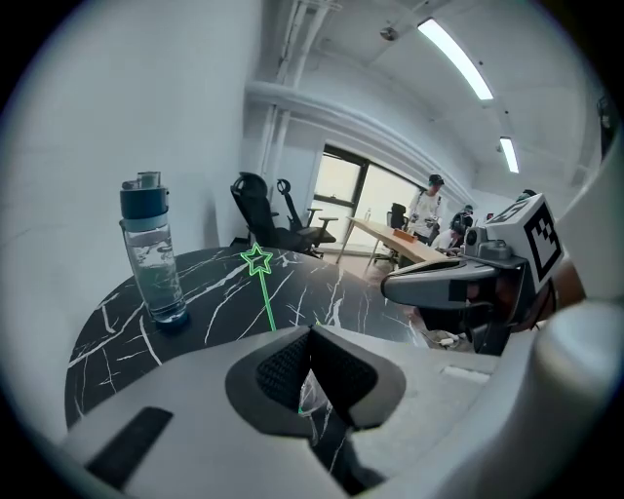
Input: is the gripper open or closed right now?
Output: nearly closed, tips together
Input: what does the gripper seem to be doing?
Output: it seems to be handling a green wand with a star-shaped end over the table.
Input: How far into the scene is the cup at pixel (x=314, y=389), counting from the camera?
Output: 17.5 centimeters.
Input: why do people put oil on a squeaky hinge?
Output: oil cuts the friction between the moving parts so they turn smoothly and quietly.
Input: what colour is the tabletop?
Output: black with white veins
